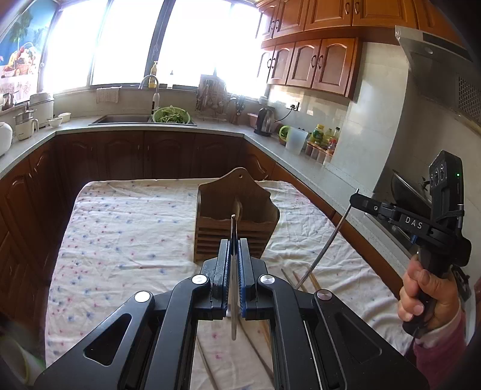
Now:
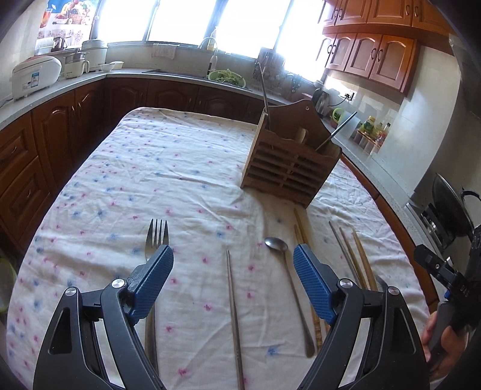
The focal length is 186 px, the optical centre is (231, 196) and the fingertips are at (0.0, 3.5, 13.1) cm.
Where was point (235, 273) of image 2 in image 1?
[203, 342]
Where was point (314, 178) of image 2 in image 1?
[258, 241]
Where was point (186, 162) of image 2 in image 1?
[142, 246]
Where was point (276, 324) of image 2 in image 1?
[243, 371]
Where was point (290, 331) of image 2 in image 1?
[256, 374]
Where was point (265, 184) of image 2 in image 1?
[214, 255]
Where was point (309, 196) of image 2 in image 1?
[258, 254]
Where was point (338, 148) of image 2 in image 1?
[276, 210]
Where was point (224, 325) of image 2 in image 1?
[204, 380]
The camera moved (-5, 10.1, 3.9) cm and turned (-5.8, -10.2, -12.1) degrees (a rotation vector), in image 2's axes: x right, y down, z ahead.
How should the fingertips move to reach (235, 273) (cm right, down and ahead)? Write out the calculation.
In image 1: (203, 342)
Lens distortion: too large to triangulate
Depth ~ 20.7 cm
Right of the camera ~ 0.5 cm
Down from the camera ~ 9.0 cm
Offset = (right, down, depth) - fingertips = (0.5, 9.0, 20.7) - (0.0, 3.5, 13.1) = (0.5, 5.5, 7.6) cm
Between the fingers? no
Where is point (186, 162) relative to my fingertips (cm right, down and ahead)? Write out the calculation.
In image 1: (142, 246)
Lens distortion: too large to triangulate
Depth ~ 35.3 cm
Right of the camera ~ -8.7 cm
Down from the camera ~ -6.8 cm
Offset = (right, down, depth) - fingertips = (-8.7, -6.8, 35.3) - (0.0, 3.5, 13.1) = (-8.7, -10.3, 22.2) cm
Between the fingers? no
